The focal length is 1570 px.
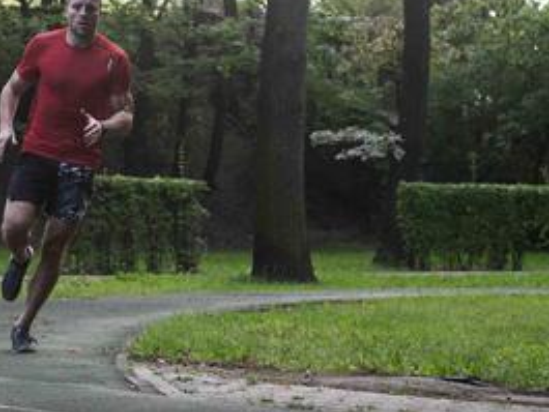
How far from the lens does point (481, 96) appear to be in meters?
42.0

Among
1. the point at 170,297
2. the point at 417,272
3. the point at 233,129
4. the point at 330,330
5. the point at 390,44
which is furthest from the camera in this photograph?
the point at 233,129

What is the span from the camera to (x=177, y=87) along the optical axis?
37761mm

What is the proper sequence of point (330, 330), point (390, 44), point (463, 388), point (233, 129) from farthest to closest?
point (233, 129) → point (390, 44) → point (330, 330) → point (463, 388)

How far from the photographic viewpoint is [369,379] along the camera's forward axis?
8.96 metres

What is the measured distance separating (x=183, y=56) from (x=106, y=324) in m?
26.5

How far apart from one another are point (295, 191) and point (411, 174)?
784 cm

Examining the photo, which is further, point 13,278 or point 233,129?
point 233,129

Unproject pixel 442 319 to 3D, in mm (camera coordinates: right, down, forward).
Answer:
(1412, 959, 13644)

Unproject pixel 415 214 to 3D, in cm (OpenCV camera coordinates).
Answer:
(247, 14, 2820)

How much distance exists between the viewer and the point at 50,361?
374 inches

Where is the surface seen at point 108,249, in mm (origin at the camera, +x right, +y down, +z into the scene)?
(-2428, 644, 23094)

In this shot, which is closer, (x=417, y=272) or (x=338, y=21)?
(x=417, y=272)

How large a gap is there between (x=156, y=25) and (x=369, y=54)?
5.61 meters

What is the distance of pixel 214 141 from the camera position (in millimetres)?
42244

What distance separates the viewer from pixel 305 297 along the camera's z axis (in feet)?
57.0

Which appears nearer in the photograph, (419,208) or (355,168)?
(419,208)

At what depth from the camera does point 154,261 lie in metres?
24.0

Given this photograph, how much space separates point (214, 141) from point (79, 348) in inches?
1257

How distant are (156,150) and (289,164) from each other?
22.8 meters

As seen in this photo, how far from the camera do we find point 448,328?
12639 mm

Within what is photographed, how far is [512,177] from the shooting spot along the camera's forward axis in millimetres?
46100

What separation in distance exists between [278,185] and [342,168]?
26.7 metres
